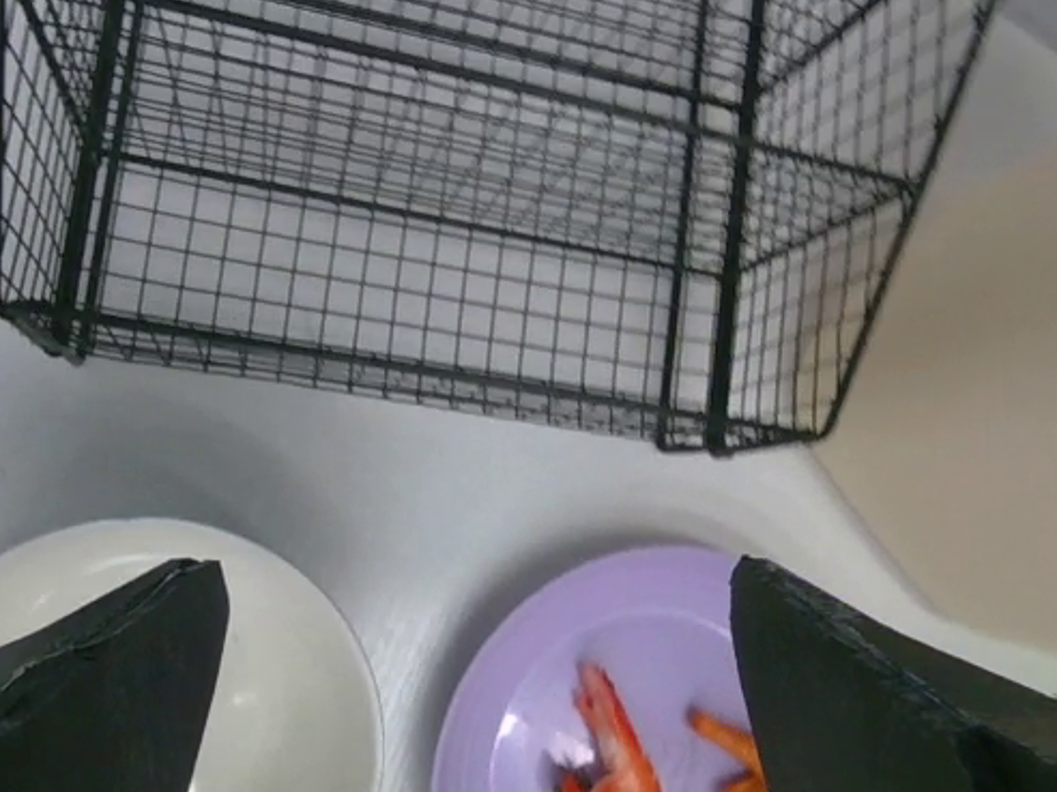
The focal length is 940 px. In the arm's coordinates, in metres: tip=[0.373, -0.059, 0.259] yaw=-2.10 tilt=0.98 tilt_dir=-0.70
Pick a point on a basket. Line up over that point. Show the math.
Basket: pixel (505, 179)
Spot straight below the gripper: (339, 560)
Error right in the picture ≈ 0.070 m
Error up in the picture ≈ 0.168 m
Picture right, in the arm's axes = (cos(yaw), sin(yaw)) = (cos(-2.10), sin(-2.10)) = (-0.505, -0.863)
Picture up, in the arm's axes = (-sin(yaw), cos(yaw)) = (0.863, -0.505)
Move = error right * picture right + error up * picture up = 0.070 * (-0.505, -0.863) + 0.168 * (0.863, -0.505) = (0.110, -0.145) m
New position = tip + move = (0.373, -0.059) + (0.110, -0.145) = (0.483, -0.204) m
Distance to move = sqrt(0.110^2 + (-0.145)^2) = 0.182 m
Already lined up (within 0.02 m)? 0.182 >= 0.02, so no
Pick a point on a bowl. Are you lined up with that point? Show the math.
Bowl: pixel (291, 752)
Spot straight below the gripper: (339, 560)
Error right in the picture ≈ -0.019 m
Error up in the picture ≈ -0.075 m
Picture right, in the arm's axes = (cos(yaw), sin(yaw)) = (cos(-2.10), sin(-2.10)) = (-0.505, -0.863)
Picture up, in the arm's axes = (-sin(yaw), cos(yaw)) = (0.863, -0.505)
Move = error right * picture right + error up * picture up = -0.019 * (-0.505, -0.863) + (-0.075) * (0.863, -0.505) = (-0.055, 0.054) m
New position = tip + move = (0.373, -0.059) + (-0.055, 0.054) = (0.318, -0.005) m
Distance to move = sqrt((-0.055)^2 + 0.054^2) = 0.077 m
Lined up (within 0.02 m)? 0.077 >= 0.02, so no
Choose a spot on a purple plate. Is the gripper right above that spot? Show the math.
Purple plate: pixel (632, 612)
Spot straight below the gripper: (339, 560)
Error right in the picture ≈ 0.124 m
Error up in the picture ≈ -0.022 m
Picture right, in the arm's axes = (cos(yaw), sin(yaw)) = (cos(-2.10), sin(-2.10)) = (-0.505, -0.863)
Picture up, in the arm's axes = (-sin(yaw), cos(yaw)) = (0.863, -0.505)
Move = error right * picture right + error up * picture up = 0.124 * (-0.505, -0.863) + (-0.022) * (0.863, -0.505) = (-0.082, -0.096) m
New position = tip + move = (0.373, -0.059) + (-0.082, -0.096) = (0.291, -0.155) m
Distance to move = sqrt((-0.082)^2 + (-0.096)^2) = 0.126 m
Lined up (within 0.02 m)? 0.126 >= 0.02, so no
